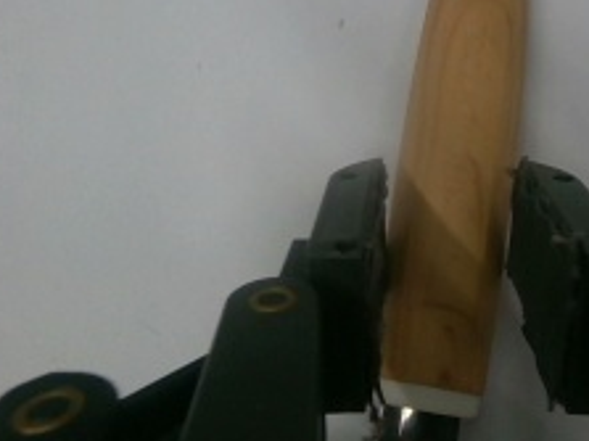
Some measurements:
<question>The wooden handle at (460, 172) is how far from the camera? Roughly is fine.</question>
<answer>About 9 cm</answer>
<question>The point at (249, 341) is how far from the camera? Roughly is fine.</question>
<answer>About 7 cm</answer>
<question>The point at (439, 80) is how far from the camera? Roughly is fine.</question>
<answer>About 10 cm</answer>
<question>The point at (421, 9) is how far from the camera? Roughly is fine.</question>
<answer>About 13 cm</answer>
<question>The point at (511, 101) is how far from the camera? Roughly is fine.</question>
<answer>About 10 cm</answer>
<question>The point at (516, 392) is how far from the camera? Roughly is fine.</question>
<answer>About 11 cm</answer>
